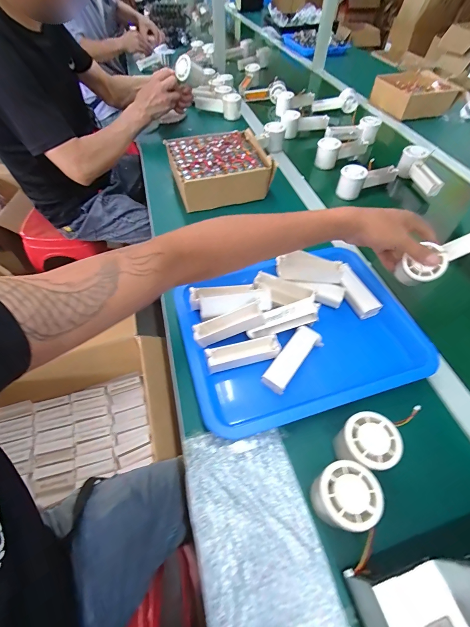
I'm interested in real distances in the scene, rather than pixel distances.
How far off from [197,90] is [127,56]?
2.650 ft

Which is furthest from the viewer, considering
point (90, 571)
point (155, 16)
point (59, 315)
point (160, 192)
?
point (155, 16)

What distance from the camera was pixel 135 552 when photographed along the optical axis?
17.90 inches

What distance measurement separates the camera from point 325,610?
0.269 metres

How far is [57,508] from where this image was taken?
18.94 inches

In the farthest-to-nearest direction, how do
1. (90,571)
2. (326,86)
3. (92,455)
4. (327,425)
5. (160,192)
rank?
(326,86), (160,192), (92,455), (90,571), (327,425)

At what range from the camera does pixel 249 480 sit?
1.077ft

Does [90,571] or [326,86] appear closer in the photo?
[90,571]

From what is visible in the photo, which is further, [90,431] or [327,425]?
[90,431]

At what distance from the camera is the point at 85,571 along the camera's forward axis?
41.5 centimetres

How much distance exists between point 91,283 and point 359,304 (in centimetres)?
38.6

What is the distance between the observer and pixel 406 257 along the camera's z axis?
17.09 inches

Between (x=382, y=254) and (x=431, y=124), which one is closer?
(x=382, y=254)

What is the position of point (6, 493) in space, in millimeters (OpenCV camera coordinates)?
(-313, 247, 393)

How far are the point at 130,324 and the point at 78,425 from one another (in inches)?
15.05

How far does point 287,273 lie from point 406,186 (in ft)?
1.907

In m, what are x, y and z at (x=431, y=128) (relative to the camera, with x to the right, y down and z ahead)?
(0.699, -0.661, 1.021)

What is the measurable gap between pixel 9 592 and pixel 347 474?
1.521ft

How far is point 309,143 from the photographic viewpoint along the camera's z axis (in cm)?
95.0

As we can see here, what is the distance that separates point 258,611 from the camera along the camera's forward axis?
26.7 centimetres

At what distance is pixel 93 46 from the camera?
4.306ft

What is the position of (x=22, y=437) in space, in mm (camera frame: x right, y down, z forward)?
(-637, 373, 860)

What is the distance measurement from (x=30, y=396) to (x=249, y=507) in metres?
0.857
